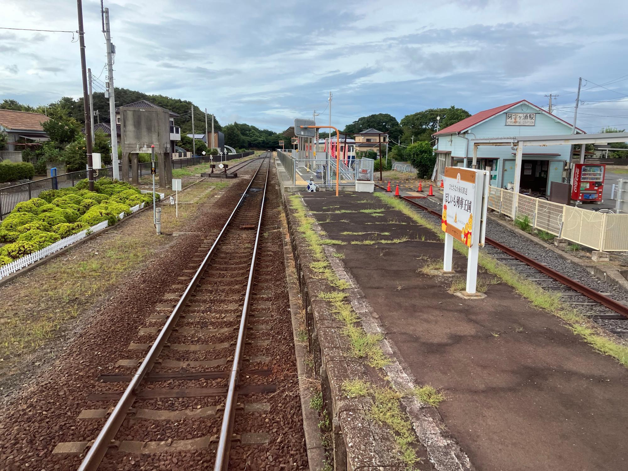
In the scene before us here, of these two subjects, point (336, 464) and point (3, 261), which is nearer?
point (336, 464)

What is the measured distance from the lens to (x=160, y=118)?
2623cm

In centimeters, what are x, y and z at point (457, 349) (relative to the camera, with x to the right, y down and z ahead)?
(161, 128, 516)

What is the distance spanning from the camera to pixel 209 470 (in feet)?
12.8

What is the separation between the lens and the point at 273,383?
532cm

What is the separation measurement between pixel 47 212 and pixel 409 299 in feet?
39.2

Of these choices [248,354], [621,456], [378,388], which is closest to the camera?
[621,456]

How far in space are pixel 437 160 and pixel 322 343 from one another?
102 ft

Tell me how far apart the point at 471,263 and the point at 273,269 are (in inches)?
184

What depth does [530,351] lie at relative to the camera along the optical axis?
512 centimetres

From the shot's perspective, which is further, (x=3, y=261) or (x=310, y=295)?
(x=3, y=261)

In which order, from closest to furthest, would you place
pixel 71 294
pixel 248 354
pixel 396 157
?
pixel 248 354 → pixel 71 294 → pixel 396 157

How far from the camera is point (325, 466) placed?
3865 millimetres

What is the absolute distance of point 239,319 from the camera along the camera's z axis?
721 cm

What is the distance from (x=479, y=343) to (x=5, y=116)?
41.9 m

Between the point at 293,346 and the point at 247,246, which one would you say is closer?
the point at 293,346

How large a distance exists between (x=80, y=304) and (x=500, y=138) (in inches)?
647

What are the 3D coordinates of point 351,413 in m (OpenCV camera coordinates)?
(0.32, 1.51, 3.89)

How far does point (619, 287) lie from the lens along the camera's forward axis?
27.9 feet

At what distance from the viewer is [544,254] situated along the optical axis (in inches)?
433

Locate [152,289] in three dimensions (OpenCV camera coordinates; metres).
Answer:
(-3.04, 1.02, 8.62)

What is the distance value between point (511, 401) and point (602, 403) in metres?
0.80

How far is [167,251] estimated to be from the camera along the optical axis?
460 inches
